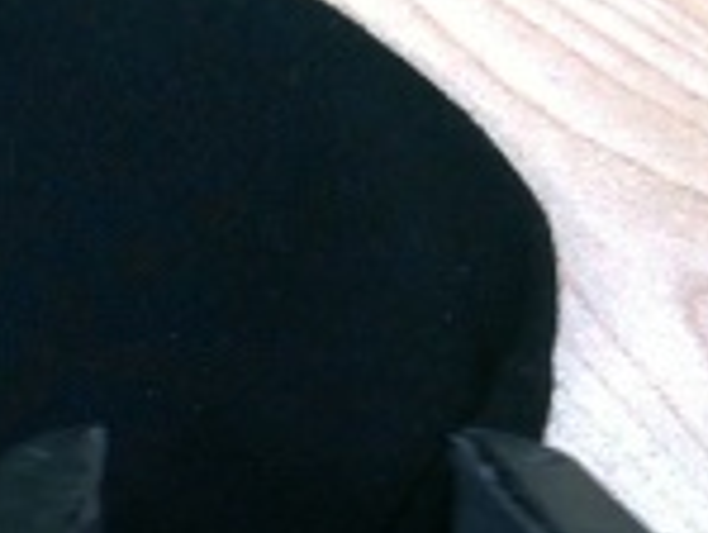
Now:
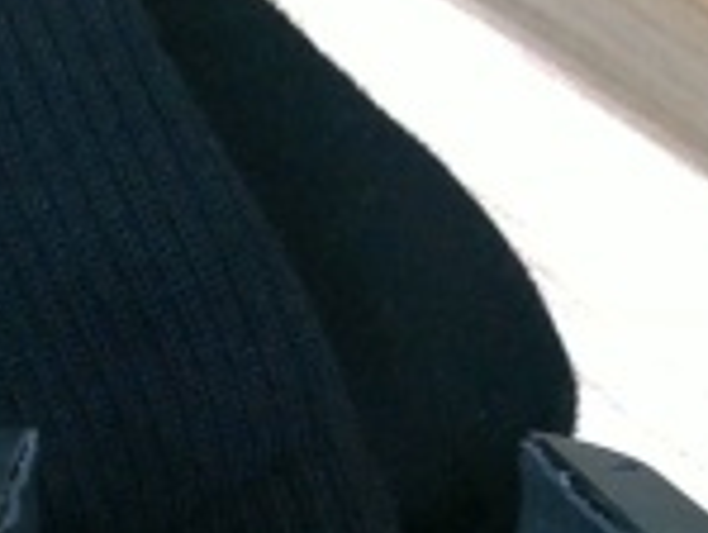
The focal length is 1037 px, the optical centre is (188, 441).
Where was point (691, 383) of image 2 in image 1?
[556, 45]
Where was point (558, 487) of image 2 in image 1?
on the gripper
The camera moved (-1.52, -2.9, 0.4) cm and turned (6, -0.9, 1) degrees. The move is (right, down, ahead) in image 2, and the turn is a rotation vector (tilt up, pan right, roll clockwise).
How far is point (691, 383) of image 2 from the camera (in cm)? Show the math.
Same point in image 1: (556, 45)
Lens distortion: small
With the camera's turn undone = (556, 45) rotated by (-6, 0.9, -1) degrees = (556, 157)
Parallax in y = 157 - 383 = -226 px
Pixels from centre = 157 - 441 = -284 px
Depth = (focal length * move down - pixels from centre * move ahead) / parallax = (1037 * (-2.9) - (-284) * 0.4) / (-226) = (-3007.3 - (-113.6)) / (-226) = -2893.7 / (-226) = 12.8 cm
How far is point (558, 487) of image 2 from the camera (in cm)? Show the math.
Same point in image 1: it moves with the camera, so can't triangulate
Depth: about 8.7 cm
